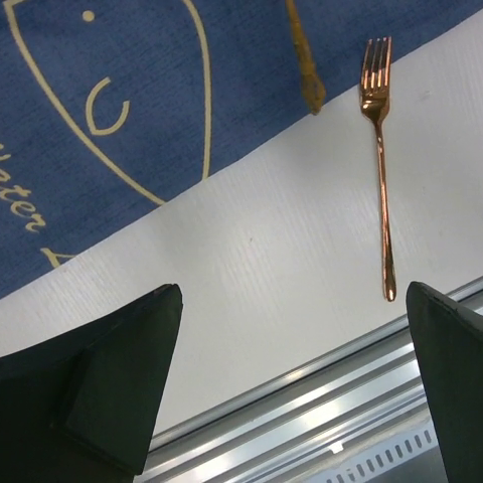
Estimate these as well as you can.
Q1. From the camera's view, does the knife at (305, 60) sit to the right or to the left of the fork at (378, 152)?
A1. left

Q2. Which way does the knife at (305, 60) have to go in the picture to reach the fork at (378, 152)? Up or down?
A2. down

